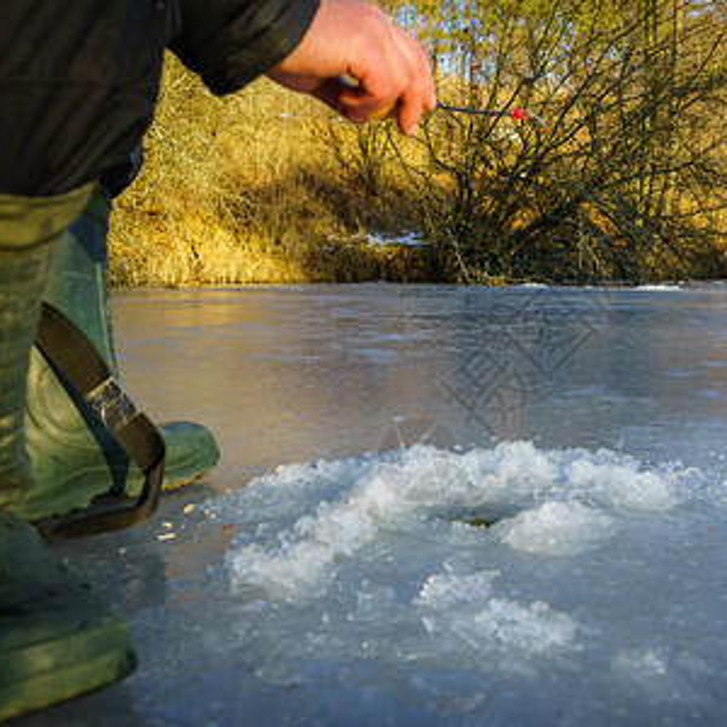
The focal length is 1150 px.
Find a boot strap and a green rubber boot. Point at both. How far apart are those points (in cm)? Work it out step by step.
Boot strap: at (110, 413), depth: about 122.7 cm
Green rubber boot: at (69, 418), depth: about 127.0 cm
Offset across the image: about 6.1 cm
Depth offset = 127.0 - 122.7 = 4.3 cm
Straight-line distance = sqrt(offset across the image^2 + depth offset^2) = sqrt(6.1^2 + 4.3^2) = 7.5 cm
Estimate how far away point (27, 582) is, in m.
0.954
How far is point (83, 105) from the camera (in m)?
0.902
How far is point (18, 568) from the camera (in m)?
0.960
